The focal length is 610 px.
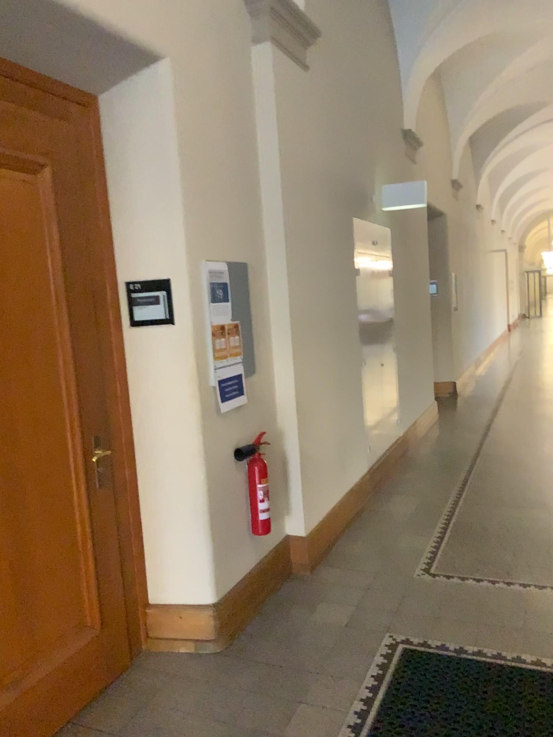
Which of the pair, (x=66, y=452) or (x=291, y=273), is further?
(x=291, y=273)

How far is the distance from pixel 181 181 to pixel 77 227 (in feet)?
1.64

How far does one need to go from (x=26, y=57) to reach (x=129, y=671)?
258 centimetres

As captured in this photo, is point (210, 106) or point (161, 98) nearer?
point (161, 98)

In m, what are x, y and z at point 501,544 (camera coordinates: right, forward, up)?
(1.39, 3.76, -1.13)

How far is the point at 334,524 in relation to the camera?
409 centimetres

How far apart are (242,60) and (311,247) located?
3.84 ft

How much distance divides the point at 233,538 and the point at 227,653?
54cm

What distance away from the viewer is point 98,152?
271 cm

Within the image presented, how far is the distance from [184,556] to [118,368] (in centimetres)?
94

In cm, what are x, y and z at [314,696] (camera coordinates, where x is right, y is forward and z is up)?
(15, 244, -134)

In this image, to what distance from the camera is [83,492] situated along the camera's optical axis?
2525 millimetres

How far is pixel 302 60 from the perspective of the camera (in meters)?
3.80

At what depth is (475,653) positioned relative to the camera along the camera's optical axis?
105 inches

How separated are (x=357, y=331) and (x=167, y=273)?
7.95ft

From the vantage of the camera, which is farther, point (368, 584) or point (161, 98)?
point (368, 584)

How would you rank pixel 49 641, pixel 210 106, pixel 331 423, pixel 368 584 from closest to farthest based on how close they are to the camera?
pixel 49 641 < pixel 210 106 < pixel 368 584 < pixel 331 423

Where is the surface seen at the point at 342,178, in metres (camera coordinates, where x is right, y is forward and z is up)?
(0.50, 4.56, 1.36)

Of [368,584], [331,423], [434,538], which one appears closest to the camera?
[368,584]

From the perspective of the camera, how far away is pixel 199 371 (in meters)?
2.85

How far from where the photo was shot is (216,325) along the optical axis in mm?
3002

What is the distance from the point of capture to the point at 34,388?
7.60 feet

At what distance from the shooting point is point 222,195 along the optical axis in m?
3.11
